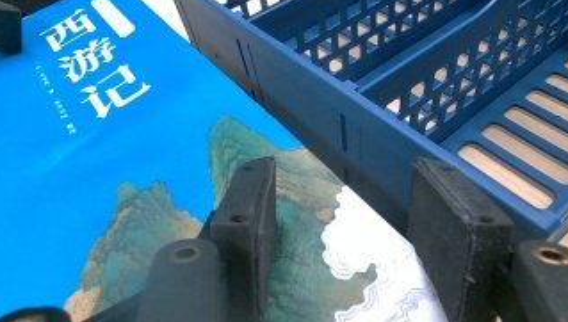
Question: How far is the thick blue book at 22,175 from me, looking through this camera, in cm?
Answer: 14.7 cm from the camera.

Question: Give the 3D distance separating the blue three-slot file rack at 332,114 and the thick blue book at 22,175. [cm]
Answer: Approximately 12.1 cm.

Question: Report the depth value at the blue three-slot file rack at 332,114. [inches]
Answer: The depth is 6.6 in.

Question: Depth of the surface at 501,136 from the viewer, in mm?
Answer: About 238 mm.

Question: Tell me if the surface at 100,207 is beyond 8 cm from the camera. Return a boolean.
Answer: true

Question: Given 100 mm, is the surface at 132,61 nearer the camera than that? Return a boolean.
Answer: false

